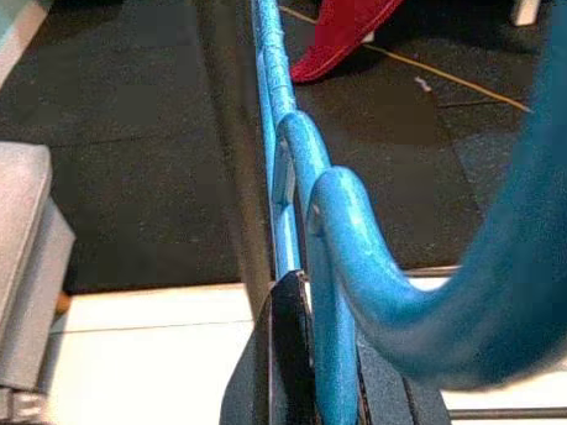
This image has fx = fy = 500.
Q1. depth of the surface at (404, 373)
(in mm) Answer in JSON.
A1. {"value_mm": 62}

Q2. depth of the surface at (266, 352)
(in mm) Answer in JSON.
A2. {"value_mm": 77}

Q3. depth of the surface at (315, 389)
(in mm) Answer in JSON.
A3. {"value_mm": 72}

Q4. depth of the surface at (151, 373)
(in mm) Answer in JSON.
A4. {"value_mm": 831}

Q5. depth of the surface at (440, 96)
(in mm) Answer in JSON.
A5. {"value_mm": 1259}

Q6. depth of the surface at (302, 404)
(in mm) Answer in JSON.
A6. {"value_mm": 71}

